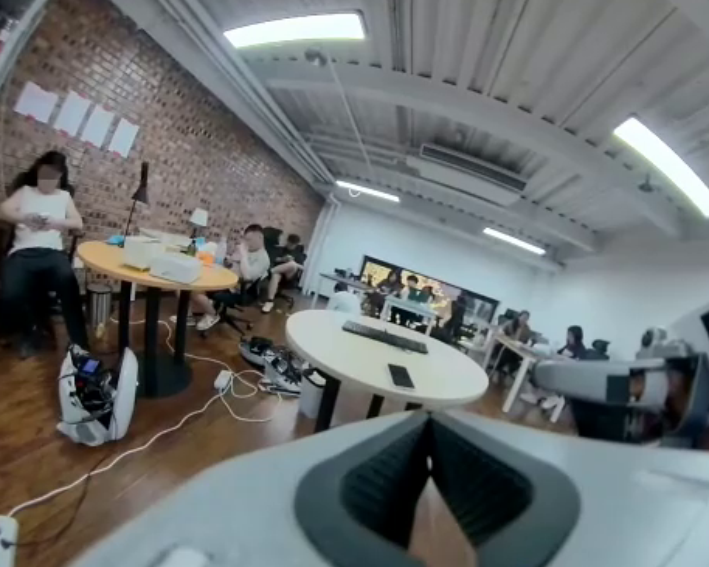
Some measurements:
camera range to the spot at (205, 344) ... 6.1 ft
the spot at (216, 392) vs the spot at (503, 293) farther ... The spot at (503, 293)
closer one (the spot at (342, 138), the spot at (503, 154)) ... The spot at (503, 154)
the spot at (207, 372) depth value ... 5.0 ft
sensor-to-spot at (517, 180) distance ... 7.2 ft
